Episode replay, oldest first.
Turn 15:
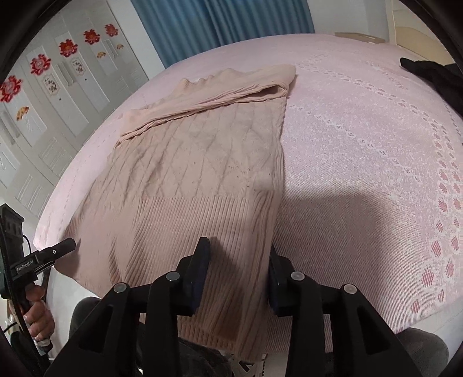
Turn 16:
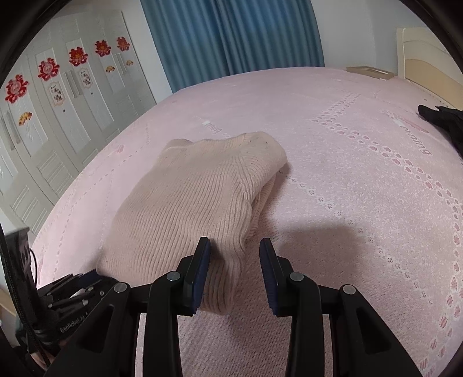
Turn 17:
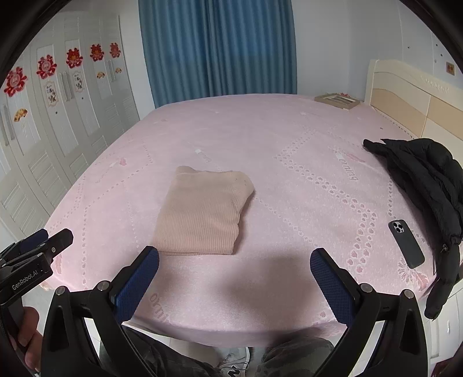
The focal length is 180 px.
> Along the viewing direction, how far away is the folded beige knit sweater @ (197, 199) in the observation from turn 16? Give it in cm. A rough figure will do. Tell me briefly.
Approximately 17 cm.
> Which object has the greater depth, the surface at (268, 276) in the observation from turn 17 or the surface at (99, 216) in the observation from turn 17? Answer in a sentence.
The surface at (99, 216) in the observation from turn 17 is the farther one.
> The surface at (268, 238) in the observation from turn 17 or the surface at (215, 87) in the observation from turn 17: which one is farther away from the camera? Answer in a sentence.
The farther one is the surface at (215, 87) in the observation from turn 17.
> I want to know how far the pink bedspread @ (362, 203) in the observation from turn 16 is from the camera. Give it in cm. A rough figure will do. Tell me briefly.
18 cm or so.
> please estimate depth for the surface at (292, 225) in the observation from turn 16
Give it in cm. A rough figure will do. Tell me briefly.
Around 19 cm.
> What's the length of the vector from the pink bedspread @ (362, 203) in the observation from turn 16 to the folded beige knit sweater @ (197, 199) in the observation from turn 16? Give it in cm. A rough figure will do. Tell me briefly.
Best guess: 19 cm.
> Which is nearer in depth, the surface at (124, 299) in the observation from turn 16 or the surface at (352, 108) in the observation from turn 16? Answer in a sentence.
The surface at (124, 299) in the observation from turn 16 is nearer the lens.
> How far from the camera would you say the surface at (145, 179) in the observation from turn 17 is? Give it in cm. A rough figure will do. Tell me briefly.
Approximately 58 cm.
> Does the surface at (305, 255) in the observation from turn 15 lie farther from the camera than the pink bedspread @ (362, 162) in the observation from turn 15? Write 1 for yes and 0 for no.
0
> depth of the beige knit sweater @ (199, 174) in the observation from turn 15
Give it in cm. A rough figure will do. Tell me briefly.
17 cm from the camera.
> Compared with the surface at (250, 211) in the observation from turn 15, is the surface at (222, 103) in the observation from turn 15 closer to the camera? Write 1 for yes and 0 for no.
0
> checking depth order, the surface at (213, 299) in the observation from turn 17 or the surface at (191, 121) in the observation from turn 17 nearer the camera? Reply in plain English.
The surface at (213, 299) in the observation from turn 17, I think.
